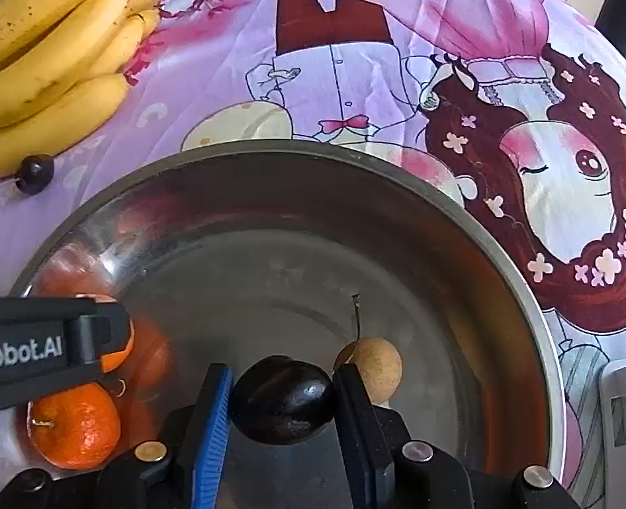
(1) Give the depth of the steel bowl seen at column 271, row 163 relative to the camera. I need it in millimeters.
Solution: 168 mm
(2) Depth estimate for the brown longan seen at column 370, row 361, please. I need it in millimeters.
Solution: 137 mm
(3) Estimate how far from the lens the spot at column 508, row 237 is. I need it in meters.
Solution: 0.172 m
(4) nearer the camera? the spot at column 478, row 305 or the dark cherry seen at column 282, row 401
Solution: The dark cherry seen at column 282, row 401
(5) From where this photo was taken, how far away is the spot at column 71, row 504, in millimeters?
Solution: 57 mm
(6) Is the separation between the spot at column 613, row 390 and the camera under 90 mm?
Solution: Nope
